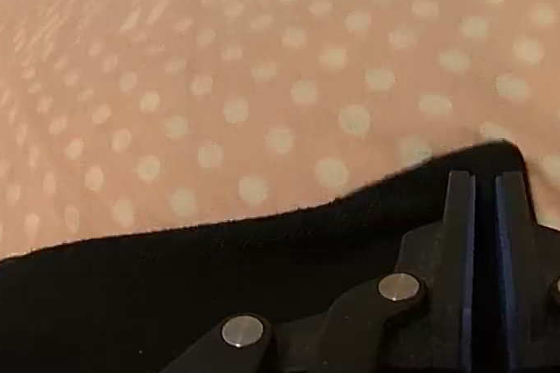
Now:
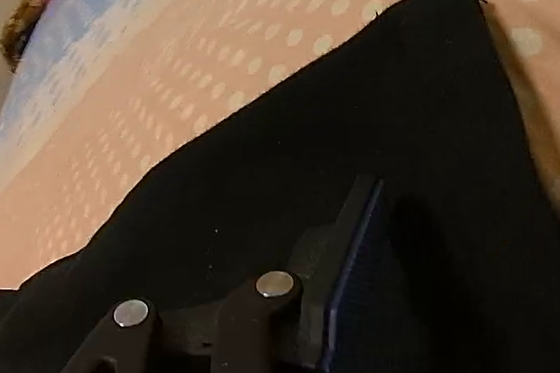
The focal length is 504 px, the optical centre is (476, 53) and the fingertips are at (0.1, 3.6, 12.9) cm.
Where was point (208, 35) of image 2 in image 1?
[104, 39]
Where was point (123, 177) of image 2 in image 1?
out of view
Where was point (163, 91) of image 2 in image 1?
[41, 96]
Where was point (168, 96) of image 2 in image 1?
[48, 108]
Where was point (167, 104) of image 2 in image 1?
[46, 120]
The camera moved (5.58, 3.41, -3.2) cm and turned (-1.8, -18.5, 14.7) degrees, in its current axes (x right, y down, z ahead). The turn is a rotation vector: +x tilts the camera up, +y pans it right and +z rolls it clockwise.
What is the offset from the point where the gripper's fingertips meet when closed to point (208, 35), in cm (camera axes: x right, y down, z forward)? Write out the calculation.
Match in image 1: (104, 39)
Lens distortion: too large to triangulate
Depth ~ 26.8 cm
Right of the camera ~ -15.9 cm
Down from the camera ~ -1.1 cm
Offset = (right, down, depth) - fingertips = (-15.9, -1.1, 26.8) - (0.1, 3.6, 12.9) = (-16.0, -4.7, 13.9) cm
Between the fingers? no
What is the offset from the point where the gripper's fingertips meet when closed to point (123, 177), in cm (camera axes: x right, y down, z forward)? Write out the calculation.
Match in image 1: out of view, so can't triangulate
Depth ~ 21.7 cm
Right of the camera ~ -19.1 cm
Down from the camera ~ 6.7 cm
Offset = (right, down, depth) - fingertips = (-19.1, 6.7, 21.7) - (0.1, 3.6, 12.9) = (-19.2, 3.1, 8.8) cm
Between the fingers? no
